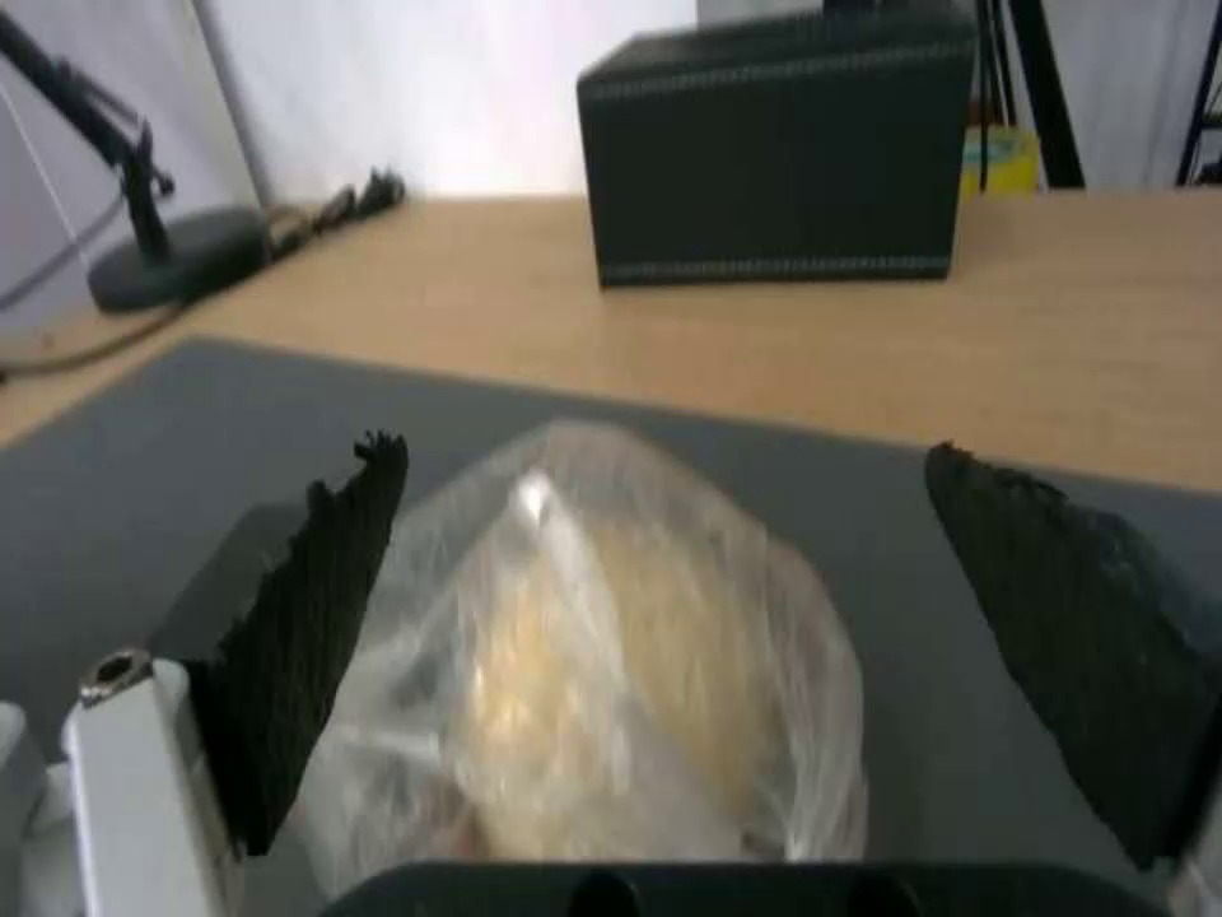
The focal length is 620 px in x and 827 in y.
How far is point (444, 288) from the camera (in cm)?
44.8
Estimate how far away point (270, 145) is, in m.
0.67
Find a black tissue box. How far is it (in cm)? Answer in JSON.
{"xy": [787, 148], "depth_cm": 32.5}
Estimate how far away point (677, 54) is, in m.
0.36
